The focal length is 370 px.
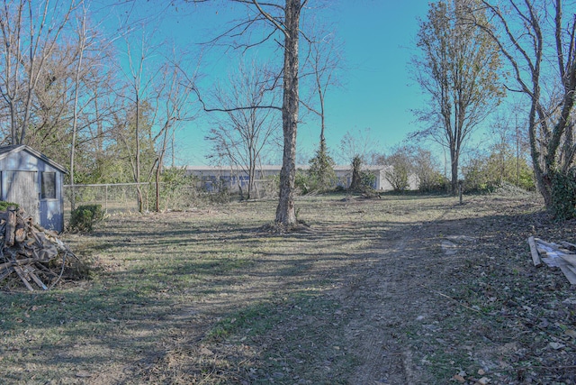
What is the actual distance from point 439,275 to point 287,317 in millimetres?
2827

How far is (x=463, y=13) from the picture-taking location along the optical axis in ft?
45.7

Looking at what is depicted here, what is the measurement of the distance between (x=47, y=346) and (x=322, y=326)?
2.76m

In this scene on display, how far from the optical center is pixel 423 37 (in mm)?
24844

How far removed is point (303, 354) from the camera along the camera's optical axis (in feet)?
11.2

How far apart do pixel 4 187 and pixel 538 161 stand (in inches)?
648

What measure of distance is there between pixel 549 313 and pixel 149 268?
6.07 m

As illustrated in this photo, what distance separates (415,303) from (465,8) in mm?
12328

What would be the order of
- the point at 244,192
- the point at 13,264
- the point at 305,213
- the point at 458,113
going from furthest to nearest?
the point at 244,192
the point at 458,113
the point at 305,213
the point at 13,264

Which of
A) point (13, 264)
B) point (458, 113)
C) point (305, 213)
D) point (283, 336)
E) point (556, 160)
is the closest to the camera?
point (283, 336)

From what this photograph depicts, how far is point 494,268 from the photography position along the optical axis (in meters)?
5.80

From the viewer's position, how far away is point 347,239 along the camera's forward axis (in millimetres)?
9734

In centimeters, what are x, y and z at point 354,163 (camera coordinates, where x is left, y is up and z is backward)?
(-524, 228, -2914)

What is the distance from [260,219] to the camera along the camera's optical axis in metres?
14.2

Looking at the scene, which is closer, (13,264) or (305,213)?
(13,264)

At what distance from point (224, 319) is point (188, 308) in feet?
2.25

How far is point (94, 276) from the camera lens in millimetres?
6141

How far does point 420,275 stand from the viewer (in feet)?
19.5

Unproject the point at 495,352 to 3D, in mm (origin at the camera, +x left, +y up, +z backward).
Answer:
(-1848, -1427, -3277)

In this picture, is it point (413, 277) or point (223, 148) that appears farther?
point (223, 148)

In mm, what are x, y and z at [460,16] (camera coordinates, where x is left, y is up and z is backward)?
(-6328, 6443, -13508)

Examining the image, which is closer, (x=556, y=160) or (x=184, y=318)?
(x=184, y=318)

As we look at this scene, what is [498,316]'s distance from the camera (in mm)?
4043
